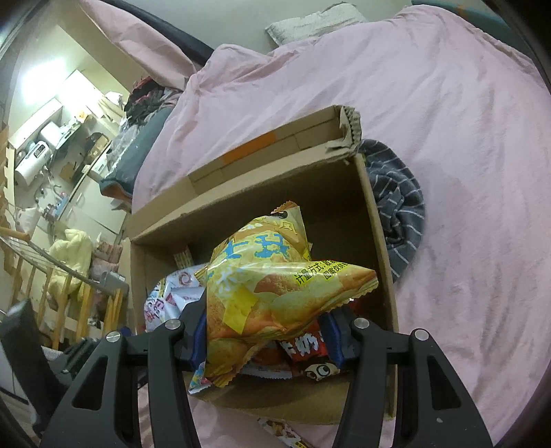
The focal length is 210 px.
What depth would a depth sensor at the camera report for the red snack pack @ (309,347)?
Answer: Roughly 15.6cm
What depth does the camera see the yellow chip bag @ (272,289) at?
Answer: Roughly 7.8cm
Guess how far the point at (379,122) is from the lens.
Answer: Roughly 29.2cm
Distance of the point at (362,125) from the lens?
Answer: Roughly 31.0cm
From the camera's point of view, is the point at (407,146) more than 40cm away?
Answer: No
Which one is farther, camera-wise: the point at (421,150) or the point at (299,196)?
Answer: The point at (421,150)
Which of these is closer to the viewer: the point at (432,155) or the point at (286,321)?
Answer: The point at (286,321)
